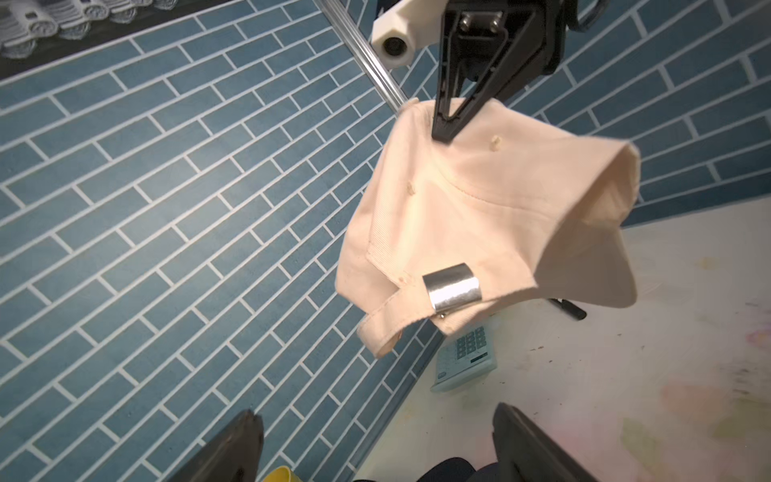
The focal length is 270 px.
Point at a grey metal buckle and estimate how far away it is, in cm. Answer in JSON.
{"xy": [461, 280], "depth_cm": 13.9}
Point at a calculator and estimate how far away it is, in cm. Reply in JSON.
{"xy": [467, 357], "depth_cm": 50.0}
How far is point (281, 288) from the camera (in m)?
0.541
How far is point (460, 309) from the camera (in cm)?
13.7
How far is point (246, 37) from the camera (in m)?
0.594
